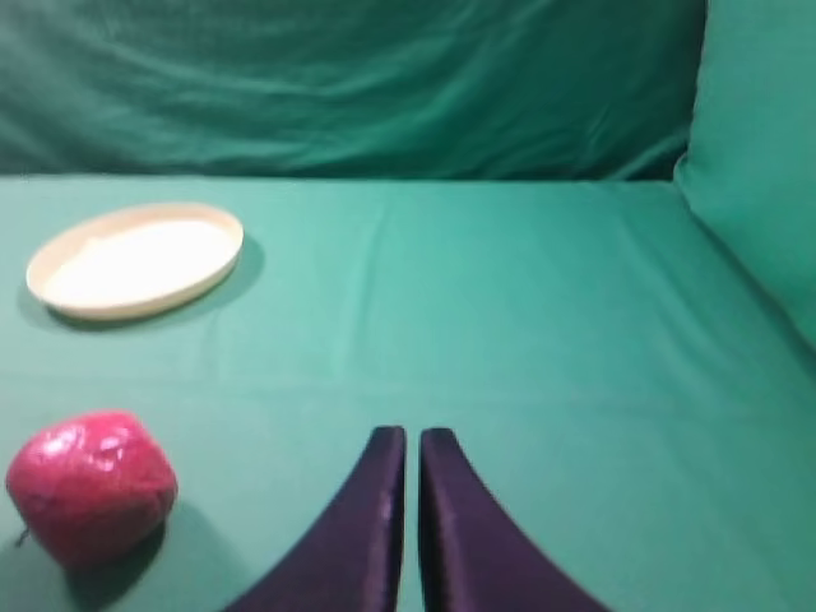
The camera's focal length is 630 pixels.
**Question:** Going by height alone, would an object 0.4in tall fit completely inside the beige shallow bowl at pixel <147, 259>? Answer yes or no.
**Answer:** Yes

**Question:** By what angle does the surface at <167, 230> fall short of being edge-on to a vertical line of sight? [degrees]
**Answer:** 86°

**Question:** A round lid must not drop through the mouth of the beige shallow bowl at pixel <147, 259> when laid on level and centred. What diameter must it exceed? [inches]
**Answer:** 7.0in

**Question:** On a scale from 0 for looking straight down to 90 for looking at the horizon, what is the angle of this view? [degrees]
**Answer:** 54°

